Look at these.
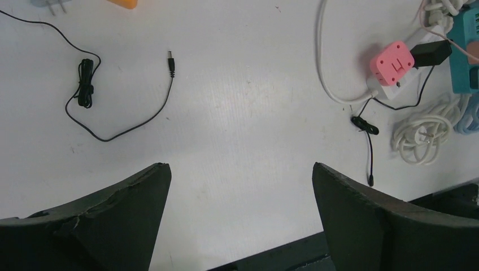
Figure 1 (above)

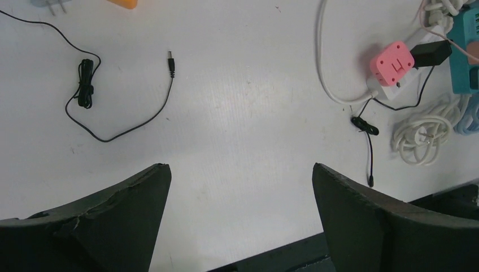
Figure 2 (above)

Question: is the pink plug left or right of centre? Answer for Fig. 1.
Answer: Right

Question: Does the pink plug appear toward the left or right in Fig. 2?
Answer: Right

